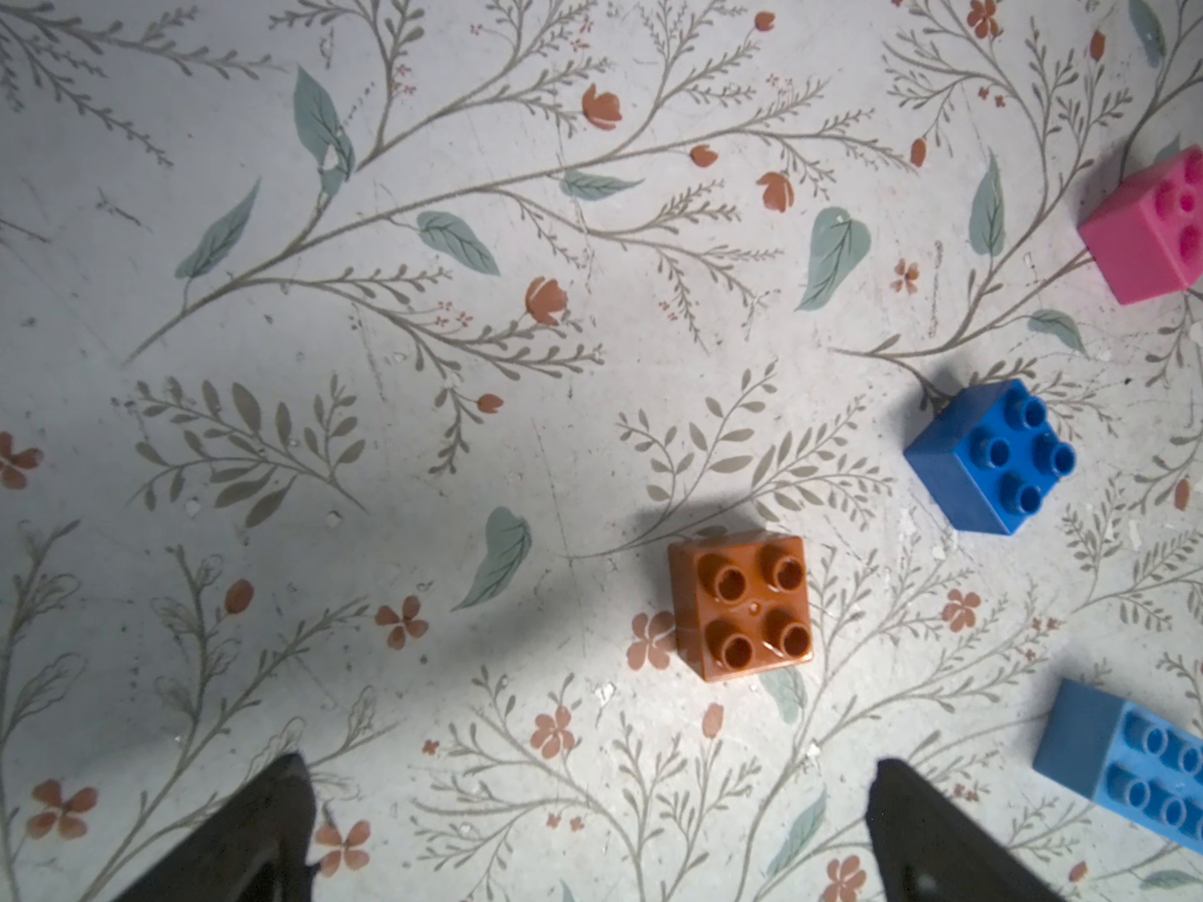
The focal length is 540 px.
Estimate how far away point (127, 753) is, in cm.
12.6
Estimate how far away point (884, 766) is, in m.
0.09
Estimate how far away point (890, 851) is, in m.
0.09
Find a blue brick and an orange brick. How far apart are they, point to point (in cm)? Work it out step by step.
Blue brick: pixel (1128, 759), depth ≈ 16.9 cm
Orange brick: pixel (737, 576), depth ≈ 13.6 cm
Difference in the image plane ≈ 14.4 cm
Depth difference = 16.9 - 13.6 = 3.3 cm
Total distance = sqrt(difference in the image plane^2 + depth difference^2) = sqrt(14.4^2 + 3.3^2) = 14.8 cm
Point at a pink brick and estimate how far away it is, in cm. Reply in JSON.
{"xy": [1170, 222], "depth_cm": 16.9}
